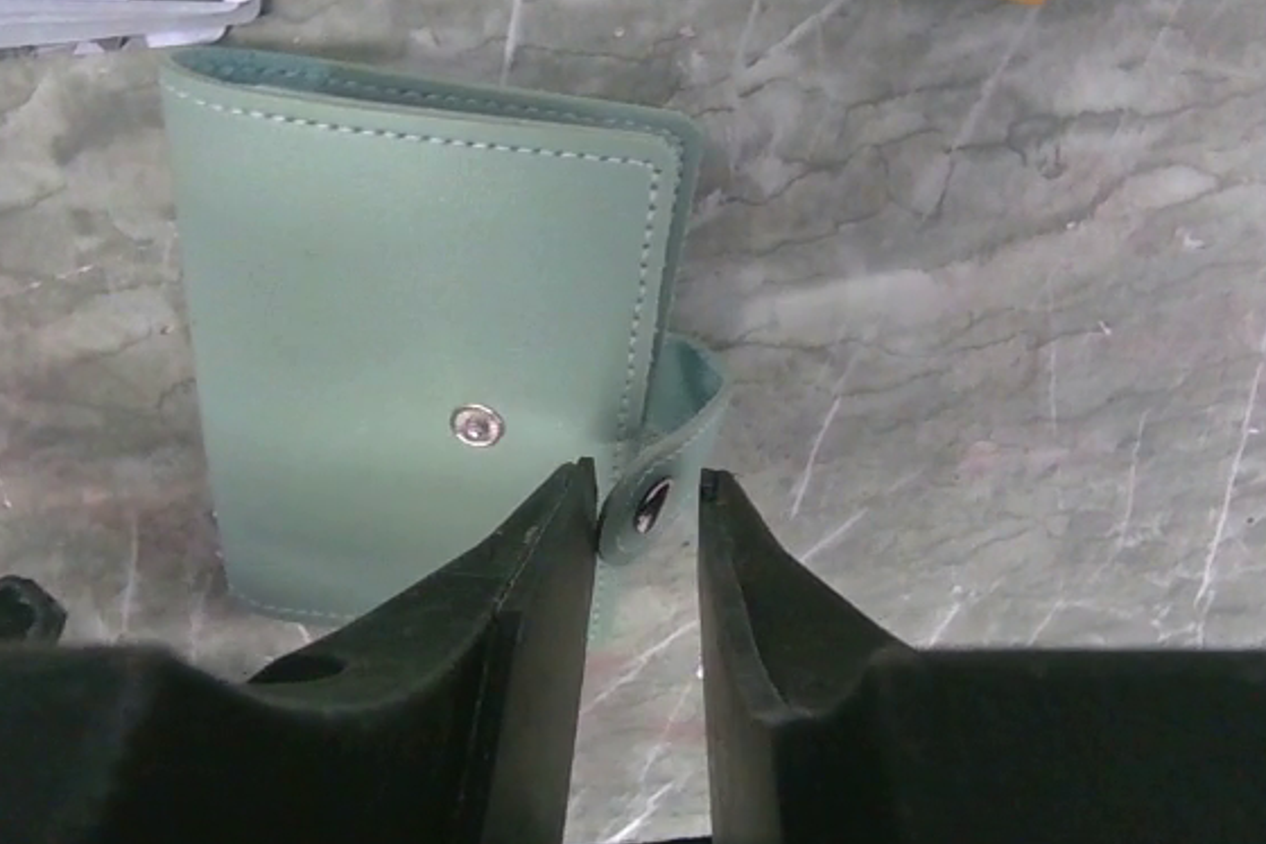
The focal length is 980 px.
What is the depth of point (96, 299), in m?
0.17
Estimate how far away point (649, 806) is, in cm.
26.4
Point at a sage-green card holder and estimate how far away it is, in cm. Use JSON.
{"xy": [432, 225], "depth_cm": 14.2}
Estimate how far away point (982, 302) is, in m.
0.18
